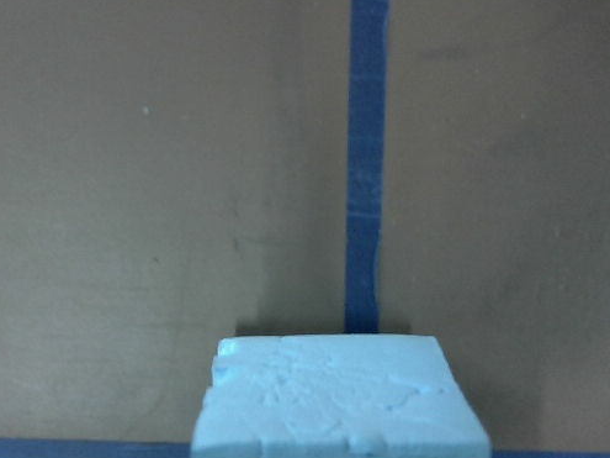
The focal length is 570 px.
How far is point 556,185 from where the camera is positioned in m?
0.161

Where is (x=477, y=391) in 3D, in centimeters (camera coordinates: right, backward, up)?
(5.2, -17.2, -4.9)

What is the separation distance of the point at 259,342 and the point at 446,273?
0.057 meters

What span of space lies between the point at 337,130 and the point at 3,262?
0.345 feet

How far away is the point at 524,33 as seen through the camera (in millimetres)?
154

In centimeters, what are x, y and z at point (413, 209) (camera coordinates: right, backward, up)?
(3.0, -16.3, 0.6)

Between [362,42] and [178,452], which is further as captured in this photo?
[178,452]

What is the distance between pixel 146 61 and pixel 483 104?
9.2 centimetres

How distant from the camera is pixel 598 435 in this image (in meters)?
0.174

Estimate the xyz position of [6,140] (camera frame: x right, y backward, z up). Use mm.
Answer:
(-84, -161, 25)

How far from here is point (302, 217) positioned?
164 millimetres

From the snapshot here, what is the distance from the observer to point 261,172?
6.35 inches

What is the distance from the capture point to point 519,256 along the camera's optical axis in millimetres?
165

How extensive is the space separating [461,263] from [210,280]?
0.073 m

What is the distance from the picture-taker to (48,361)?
0.172m

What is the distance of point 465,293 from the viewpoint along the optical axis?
0.547ft

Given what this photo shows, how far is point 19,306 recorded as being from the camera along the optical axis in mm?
169

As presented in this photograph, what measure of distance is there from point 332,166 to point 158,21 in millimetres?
61

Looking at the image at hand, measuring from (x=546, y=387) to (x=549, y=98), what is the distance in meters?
0.084
